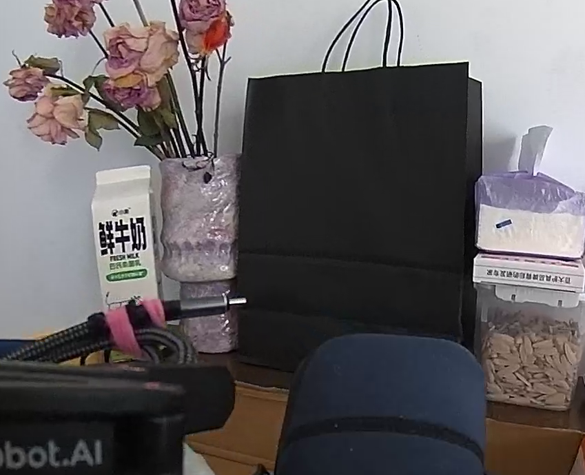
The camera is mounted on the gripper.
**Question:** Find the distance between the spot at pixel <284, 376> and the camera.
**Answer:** 54.8 cm

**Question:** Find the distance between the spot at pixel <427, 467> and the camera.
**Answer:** 10.5 cm

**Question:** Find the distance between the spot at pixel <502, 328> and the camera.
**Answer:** 44.7 cm

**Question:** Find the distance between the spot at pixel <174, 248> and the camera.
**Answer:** 60.4 cm

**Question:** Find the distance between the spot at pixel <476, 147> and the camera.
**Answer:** 46.8 cm

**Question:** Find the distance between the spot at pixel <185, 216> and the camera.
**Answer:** 59.3 cm

